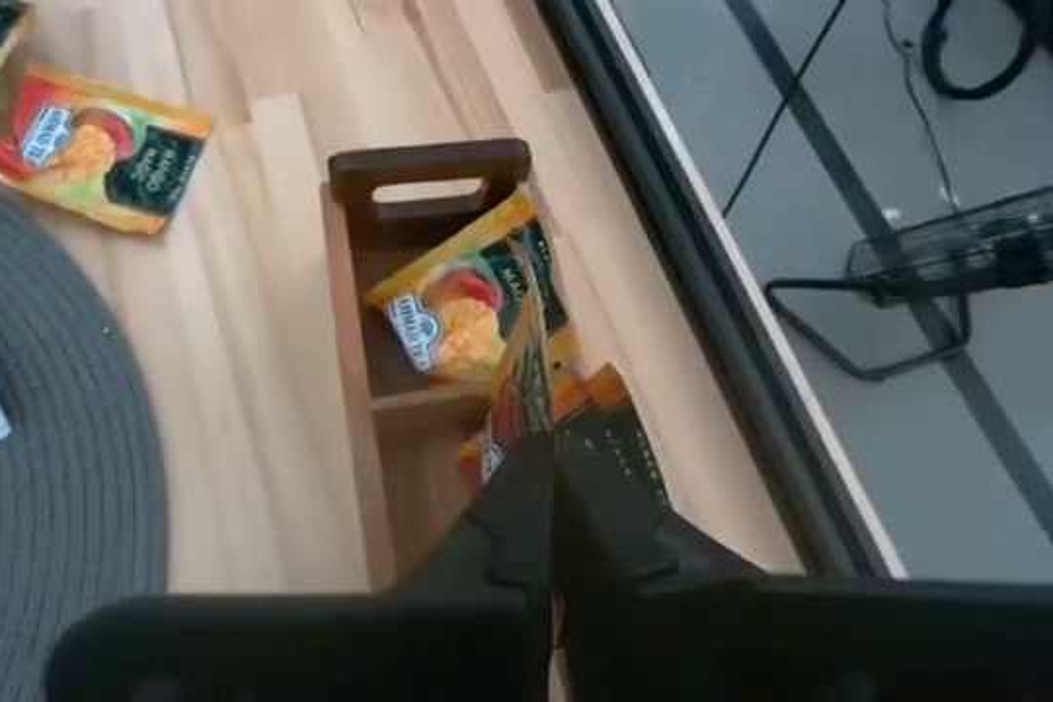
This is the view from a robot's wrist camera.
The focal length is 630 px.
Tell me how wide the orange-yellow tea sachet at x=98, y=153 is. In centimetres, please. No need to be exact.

My estimate is 7 cm.

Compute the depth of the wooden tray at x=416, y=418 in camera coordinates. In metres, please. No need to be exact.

Close to 0.20 m.

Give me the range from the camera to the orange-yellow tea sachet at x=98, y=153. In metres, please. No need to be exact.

The depth is 0.26 m.

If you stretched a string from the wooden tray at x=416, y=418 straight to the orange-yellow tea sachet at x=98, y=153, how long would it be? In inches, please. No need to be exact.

Around 7 in, point to point.

